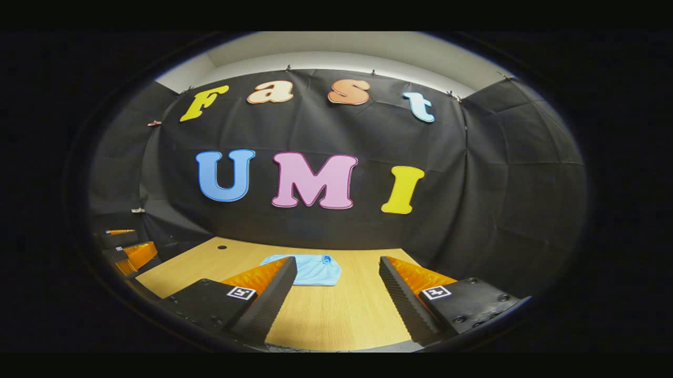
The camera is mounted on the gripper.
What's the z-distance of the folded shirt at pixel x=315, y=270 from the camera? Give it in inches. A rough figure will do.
24 in

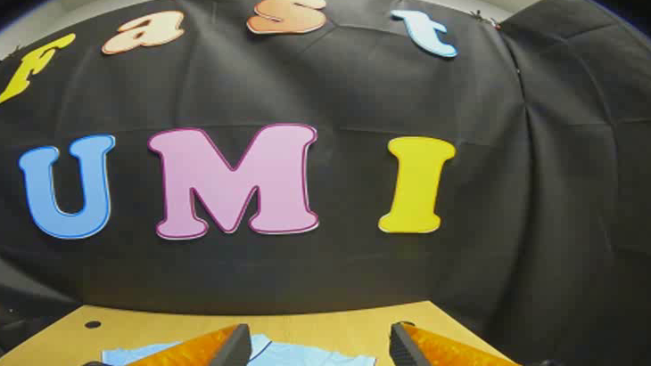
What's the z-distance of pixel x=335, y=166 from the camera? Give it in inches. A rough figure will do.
23 in

